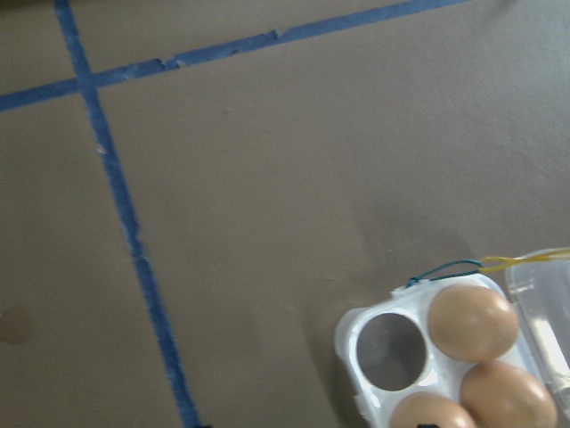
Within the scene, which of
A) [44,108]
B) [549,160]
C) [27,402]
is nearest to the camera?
[27,402]

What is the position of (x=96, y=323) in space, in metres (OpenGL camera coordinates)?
(-0.111, -0.063, -0.243)

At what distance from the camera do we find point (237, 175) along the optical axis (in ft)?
0.88

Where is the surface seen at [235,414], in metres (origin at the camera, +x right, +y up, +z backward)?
(-0.029, -0.117, -0.245)

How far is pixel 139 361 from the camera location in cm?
24.3

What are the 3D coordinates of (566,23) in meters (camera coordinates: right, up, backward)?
(0.220, 0.151, -0.321)

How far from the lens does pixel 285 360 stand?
0.25 metres

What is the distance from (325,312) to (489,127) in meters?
0.18

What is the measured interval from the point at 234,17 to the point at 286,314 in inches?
7.98

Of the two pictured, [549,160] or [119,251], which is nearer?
[119,251]

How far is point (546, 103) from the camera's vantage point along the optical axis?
0.31 metres

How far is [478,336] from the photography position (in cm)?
22.2

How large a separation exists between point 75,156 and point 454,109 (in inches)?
10.13

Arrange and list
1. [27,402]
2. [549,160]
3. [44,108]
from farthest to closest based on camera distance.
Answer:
[549,160] → [44,108] → [27,402]

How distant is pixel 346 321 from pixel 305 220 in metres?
0.07

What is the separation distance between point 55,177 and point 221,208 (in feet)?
0.33

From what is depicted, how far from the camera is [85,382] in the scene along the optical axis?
9.33 inches

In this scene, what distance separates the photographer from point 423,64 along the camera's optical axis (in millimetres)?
299

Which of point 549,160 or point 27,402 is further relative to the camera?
point 549,160

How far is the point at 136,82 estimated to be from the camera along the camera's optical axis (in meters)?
0.27

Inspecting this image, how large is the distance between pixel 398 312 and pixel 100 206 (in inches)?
7.53

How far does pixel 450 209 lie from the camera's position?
0.930 feet
